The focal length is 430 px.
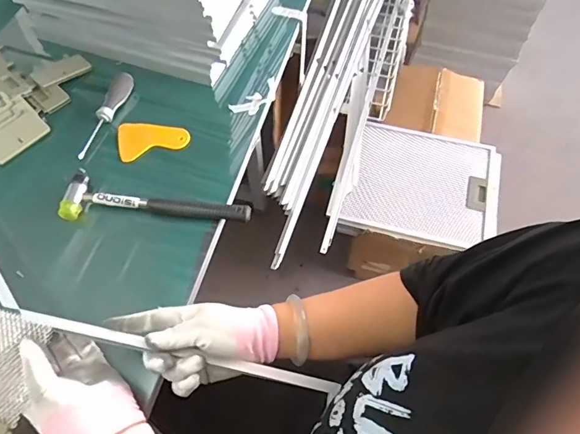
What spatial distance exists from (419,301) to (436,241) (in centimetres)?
45.5

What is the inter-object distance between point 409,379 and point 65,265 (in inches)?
43.68

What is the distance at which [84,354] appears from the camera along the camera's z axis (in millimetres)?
461

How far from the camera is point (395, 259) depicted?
3.324 feet

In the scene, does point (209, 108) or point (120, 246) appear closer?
point (209, 108)

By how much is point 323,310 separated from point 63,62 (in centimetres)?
57.3

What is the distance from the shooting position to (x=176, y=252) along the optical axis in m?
1.23

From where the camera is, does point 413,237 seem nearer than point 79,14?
No

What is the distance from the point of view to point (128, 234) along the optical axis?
1.20 meters

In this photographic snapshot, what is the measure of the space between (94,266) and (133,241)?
0.12 m

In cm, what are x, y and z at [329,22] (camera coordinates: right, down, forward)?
(9.2, -45.2, 101.0)

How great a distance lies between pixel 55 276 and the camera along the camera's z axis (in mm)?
1178

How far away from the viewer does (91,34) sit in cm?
69.2

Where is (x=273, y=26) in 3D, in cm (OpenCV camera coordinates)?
(-3.1, -35.5, 80.8)

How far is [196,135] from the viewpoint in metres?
0.82

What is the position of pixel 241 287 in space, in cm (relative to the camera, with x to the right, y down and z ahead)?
(-13.2, 19.2, 117.8)

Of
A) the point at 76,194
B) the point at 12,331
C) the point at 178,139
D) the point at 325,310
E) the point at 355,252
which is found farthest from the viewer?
the point at 355,252

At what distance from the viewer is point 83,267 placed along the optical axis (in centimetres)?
118.8

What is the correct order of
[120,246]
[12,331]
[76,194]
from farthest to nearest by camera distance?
1. [120,246]
2. [76,194]
3. [12,331]

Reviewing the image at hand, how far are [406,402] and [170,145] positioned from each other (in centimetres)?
47.5

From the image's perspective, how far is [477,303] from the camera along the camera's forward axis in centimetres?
34.0

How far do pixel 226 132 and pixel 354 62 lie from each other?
37.7cm
